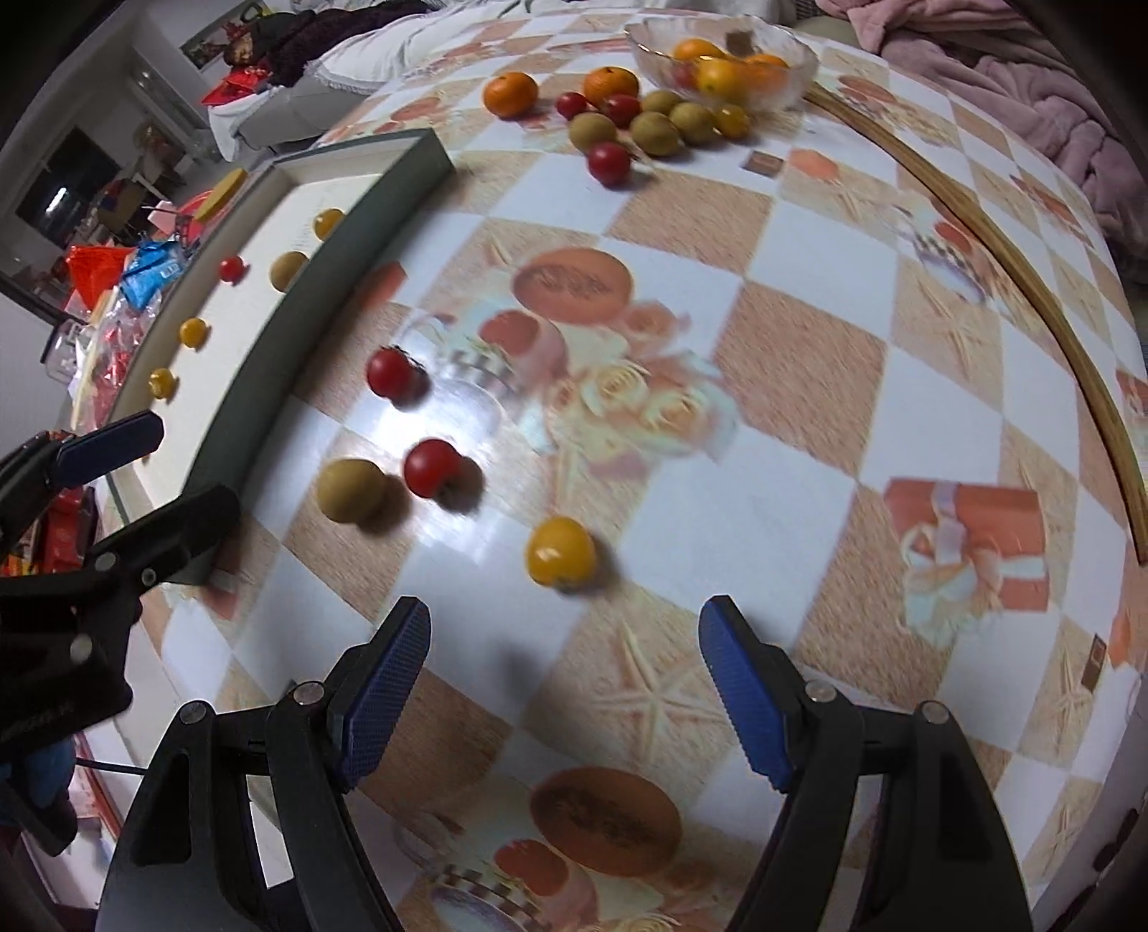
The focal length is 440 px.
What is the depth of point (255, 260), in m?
0.242
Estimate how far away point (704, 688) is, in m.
0.123
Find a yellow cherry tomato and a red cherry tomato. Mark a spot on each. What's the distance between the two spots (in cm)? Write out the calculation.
Yellow cherry tomato: at (560, 551), depth ≈ 12.8 cm
Red cherry tomato: at (432, 464), depth ≈ 14.4 cm
Difference in the image plane ≈ 5.1 cm
Depth difference = 14.4 - 12.8 = 1.6 cm
Total distance = √(difference in the image plane² + depth difference²) = √(5.1² + 1.6²) = 5.3 cm
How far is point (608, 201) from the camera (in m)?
0.181
